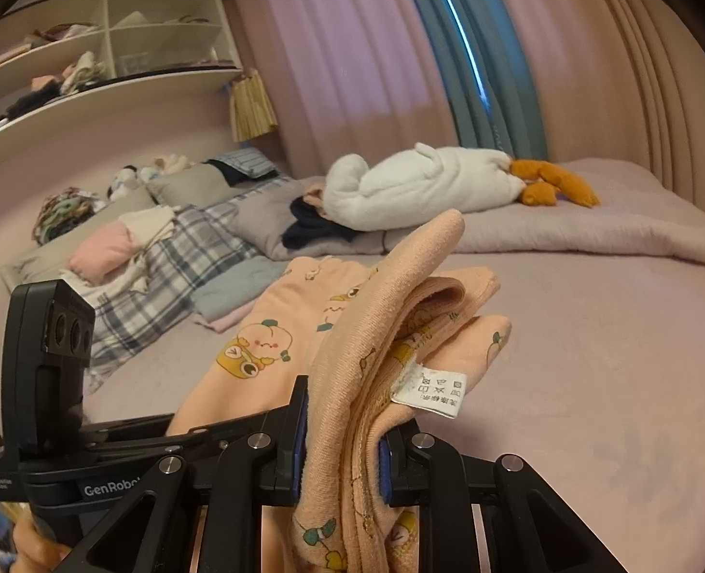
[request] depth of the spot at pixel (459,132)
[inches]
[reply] Close to 45.2 inches.
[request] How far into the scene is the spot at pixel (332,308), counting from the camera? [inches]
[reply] Looks like 7.1 inches.
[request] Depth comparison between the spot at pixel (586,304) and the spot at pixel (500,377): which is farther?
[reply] The spot at pixel (586,304) lies farther out.
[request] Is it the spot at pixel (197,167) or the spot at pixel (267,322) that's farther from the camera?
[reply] The spot at pixel (197,167) is further.
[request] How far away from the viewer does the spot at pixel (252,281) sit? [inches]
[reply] It's 27.9 inches away.
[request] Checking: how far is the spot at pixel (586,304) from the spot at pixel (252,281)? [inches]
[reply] Close to 28.0 inches.
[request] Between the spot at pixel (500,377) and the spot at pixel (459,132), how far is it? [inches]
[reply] About 46.9 inches.
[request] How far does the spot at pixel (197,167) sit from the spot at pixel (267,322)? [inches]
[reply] I'd say 54.1 inches.
